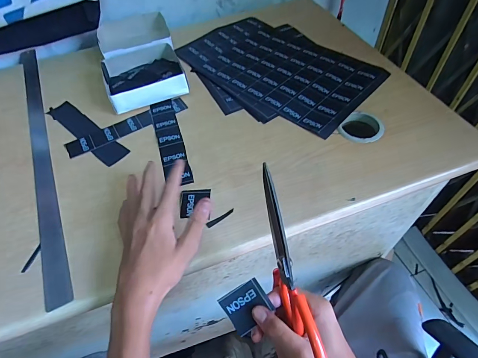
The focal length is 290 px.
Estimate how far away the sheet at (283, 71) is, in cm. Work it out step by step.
Endpoints: (177, 50), (389, 74)
Real span ≈ 41.2 cm
Span in the image = √((389 − 177)² + (74 − 50)²) = 213 px
Distance = focal length × real span / span in the image = 290 × 41.2 / 213 = 56.1 cm
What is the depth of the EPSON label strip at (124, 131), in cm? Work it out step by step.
Endpoints: (67, 152), (183, 101)
Real span ≈ 21.3 cm
Span in the image = √((183 − 67)² + (152 − 101)²) = 127 px
Distance = focal length × real span / span in the image = 290 × 21.3 / 127 = 48.6 cm
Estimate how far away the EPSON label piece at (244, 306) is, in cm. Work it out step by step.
Endpoints: (225, 294), (250, 332)
Real span ≈ 4.5 cm
Span in the image = √((250 − 225)² + (332 − 294)²) = 45 px
Distance = focal length × real span / span in the image = 290 × 4.5 / 45 = 29.0 cm
